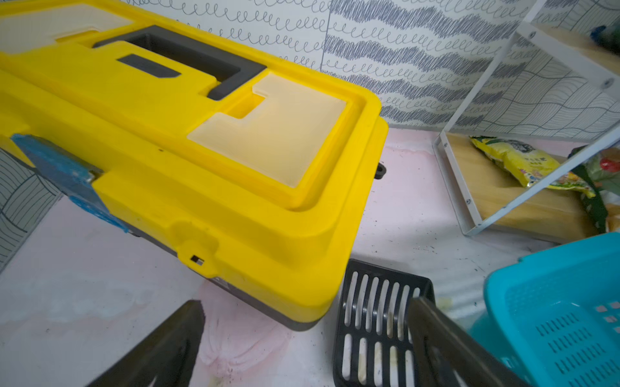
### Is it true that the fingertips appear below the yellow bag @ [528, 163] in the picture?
Yes.

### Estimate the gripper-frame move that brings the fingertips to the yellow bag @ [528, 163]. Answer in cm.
In the end effector's own frame, reaching the yellow bag @ [528, 163] takes a move of 35.0 cm right, 3.2 cm down and 25.9 cm forward.

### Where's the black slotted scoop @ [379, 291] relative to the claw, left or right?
right

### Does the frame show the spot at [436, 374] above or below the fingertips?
In the frame, the spot at [436, 374] is below the fingertips.

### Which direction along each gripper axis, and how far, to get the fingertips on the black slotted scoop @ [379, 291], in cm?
Go 8.0 cm right, 11.3 cm down and 10.2 cm forward.

